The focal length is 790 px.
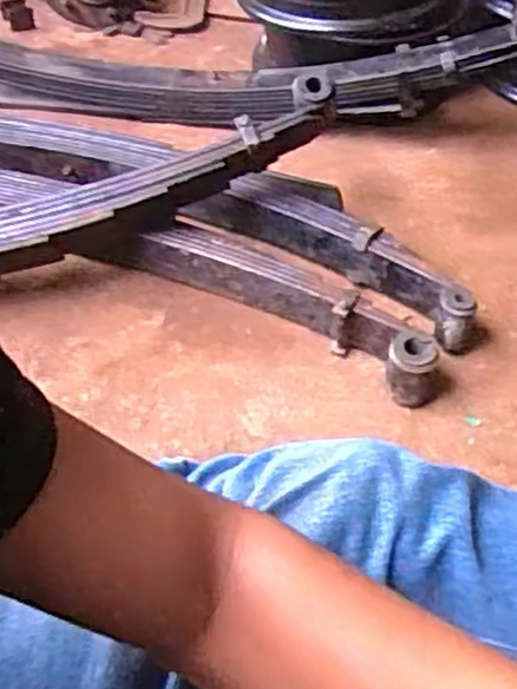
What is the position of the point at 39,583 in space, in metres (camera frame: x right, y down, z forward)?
(-0.094, 0.101, 0.382)

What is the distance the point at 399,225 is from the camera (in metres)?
1.23

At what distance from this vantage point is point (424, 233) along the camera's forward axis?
1222 mm

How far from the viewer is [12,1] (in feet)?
5.32

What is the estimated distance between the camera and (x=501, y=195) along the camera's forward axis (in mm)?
1282

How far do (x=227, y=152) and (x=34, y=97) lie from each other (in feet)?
1.79

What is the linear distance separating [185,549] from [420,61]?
1063 millimetres

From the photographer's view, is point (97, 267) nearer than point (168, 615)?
No

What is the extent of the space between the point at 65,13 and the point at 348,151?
71.4cm

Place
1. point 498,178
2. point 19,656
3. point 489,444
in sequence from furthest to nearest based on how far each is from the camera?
point 498,178 → point 489,444 → point 19,656

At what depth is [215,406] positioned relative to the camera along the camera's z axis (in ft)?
3.43

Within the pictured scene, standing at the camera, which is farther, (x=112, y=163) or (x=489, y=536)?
(x=112, y=163)

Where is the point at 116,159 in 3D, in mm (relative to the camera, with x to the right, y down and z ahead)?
(-217, -288, 1219)

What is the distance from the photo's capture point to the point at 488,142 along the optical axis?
139.0 cm

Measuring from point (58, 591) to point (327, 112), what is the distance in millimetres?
845

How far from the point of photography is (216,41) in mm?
1611

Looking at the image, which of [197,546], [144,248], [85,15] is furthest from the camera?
[85,15]

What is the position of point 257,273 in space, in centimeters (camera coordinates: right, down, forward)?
(0.1, -10.1, 107.8)

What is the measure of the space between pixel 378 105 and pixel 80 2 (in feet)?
2.32

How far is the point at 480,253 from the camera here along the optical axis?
119.4 centimetres

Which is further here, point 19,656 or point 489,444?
point 489,444

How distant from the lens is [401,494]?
609 mm

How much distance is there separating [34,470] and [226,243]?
0.79 m
